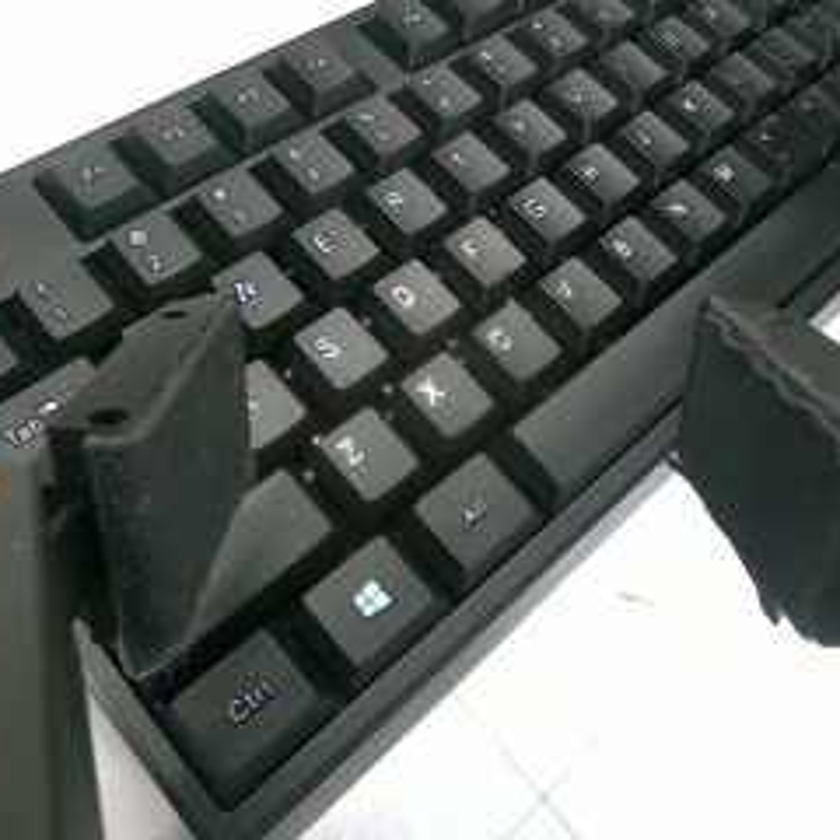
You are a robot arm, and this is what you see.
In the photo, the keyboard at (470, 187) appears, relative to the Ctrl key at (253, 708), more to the right.
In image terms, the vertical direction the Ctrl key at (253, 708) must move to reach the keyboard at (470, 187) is up.
